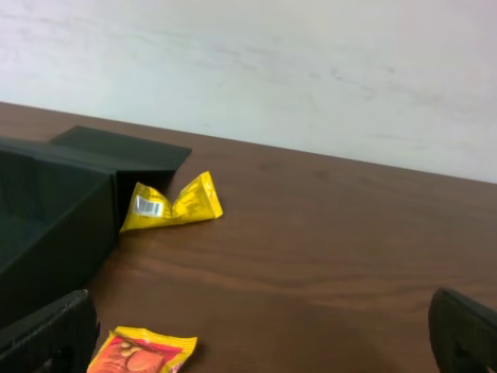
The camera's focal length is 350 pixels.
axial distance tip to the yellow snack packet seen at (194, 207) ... 0.272 metres
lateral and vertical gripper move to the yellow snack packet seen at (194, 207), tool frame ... Left by 0.072 metres and down by 0.108 metres
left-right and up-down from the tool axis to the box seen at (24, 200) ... Left by 0.235 metres and down by 0.081 metres
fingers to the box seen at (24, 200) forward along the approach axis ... 0.234 metres
